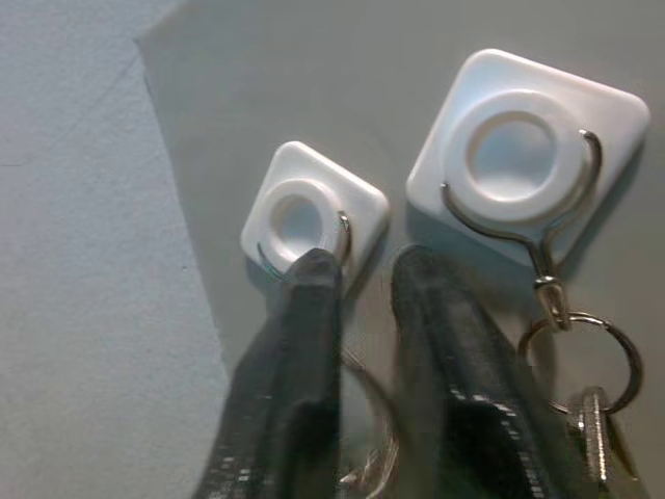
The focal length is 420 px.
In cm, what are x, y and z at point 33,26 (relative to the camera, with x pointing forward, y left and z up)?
(18.3, 13.1, 9.5)

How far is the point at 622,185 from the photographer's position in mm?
86

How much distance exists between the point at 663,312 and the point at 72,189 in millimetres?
216

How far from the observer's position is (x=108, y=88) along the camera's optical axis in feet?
0.552

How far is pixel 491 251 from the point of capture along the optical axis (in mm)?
100

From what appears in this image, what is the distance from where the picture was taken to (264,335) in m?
0.072

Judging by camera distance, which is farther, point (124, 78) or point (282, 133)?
point (124, 78)

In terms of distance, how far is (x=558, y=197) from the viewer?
0.081 metres

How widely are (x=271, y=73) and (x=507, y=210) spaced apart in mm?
80

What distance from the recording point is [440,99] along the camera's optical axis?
0.336 ft

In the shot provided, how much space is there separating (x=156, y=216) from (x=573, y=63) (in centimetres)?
14.6

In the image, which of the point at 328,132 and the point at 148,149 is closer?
the point at 328,132

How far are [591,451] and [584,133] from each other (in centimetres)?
6.1

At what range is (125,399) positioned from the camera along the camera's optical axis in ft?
0.634

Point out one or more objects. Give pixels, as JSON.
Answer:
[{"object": "key ring", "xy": [365, 457]}]

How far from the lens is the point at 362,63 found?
0.110m

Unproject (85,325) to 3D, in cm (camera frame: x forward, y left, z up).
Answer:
(19.9, 11.8, -3.9)

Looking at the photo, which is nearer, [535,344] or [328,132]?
[535,344]
